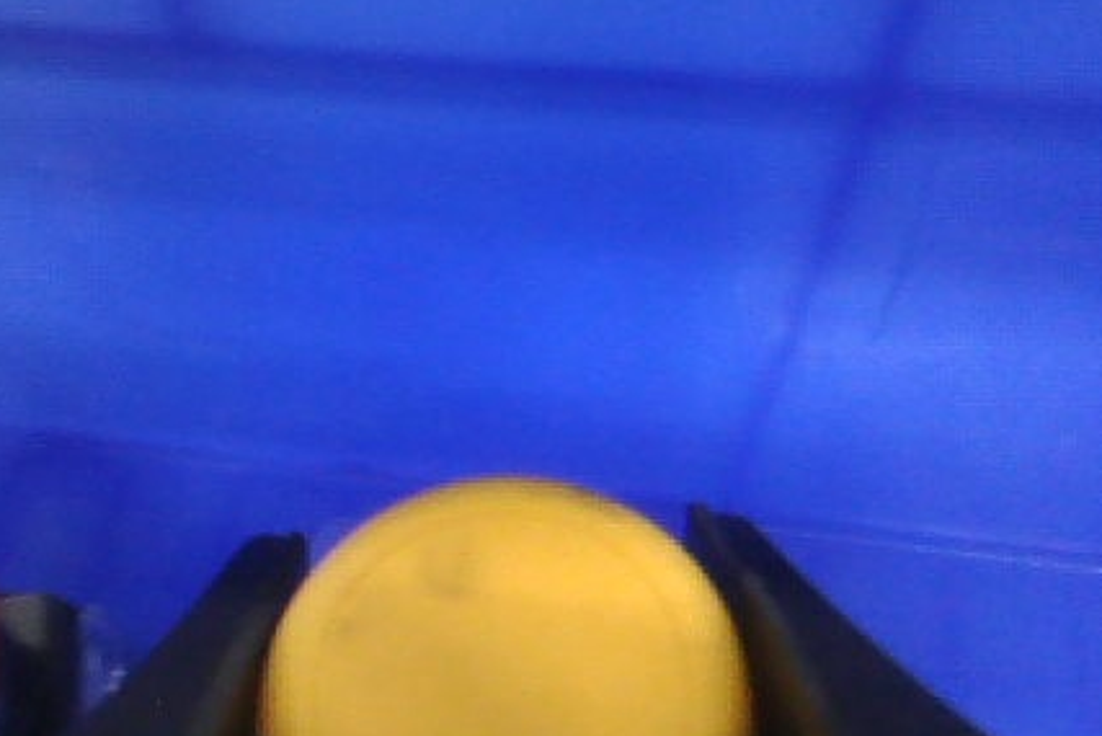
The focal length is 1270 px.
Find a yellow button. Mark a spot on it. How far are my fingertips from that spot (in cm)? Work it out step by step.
Where the fingertips would meet: pixel (504, 624), depth ~ 11.7 cm
Yellow button: pixel (509, 701), depth ~ 9.1 cm
Ahead = object depth - fingertip depth = 9.1 - 11.7 = -2.6 cm
Right of the fingertips ~ 0.0 cm
Down from the fingertips ~ -0.2 cm
Distance = sqrt(ahead**2 + right**2 + down**2) = sqrt((-2.6)**2 + 0.0**2 + (-0.2)**2) = 2.6 cm
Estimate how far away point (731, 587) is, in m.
0.10
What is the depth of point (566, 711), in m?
0.09
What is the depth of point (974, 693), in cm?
22.1
